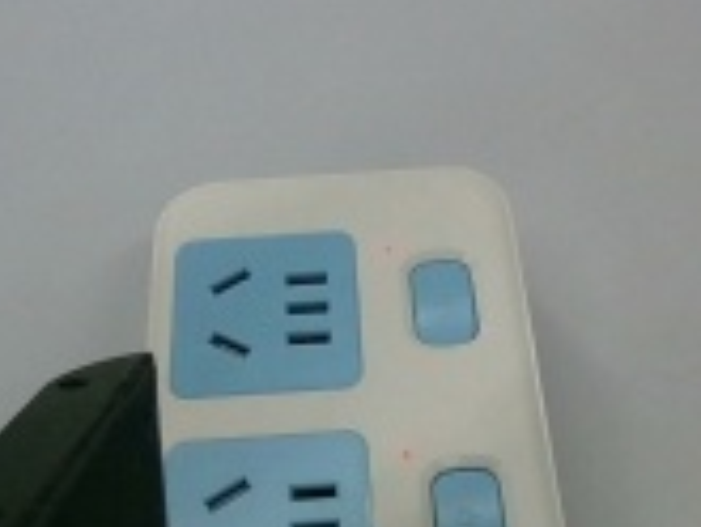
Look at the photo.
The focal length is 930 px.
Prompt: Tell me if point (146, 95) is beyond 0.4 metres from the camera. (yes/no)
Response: No.

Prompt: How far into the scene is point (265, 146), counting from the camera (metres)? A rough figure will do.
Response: 0.23 metres, roughly.

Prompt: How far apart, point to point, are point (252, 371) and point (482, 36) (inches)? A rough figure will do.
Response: approx 5 inches

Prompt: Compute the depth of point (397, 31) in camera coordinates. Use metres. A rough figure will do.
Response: About 0.26 metres.

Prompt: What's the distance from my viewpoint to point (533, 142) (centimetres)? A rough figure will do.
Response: Approximately 23 centimetres.

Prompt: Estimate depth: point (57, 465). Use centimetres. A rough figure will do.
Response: Roughly 8 centimetres.

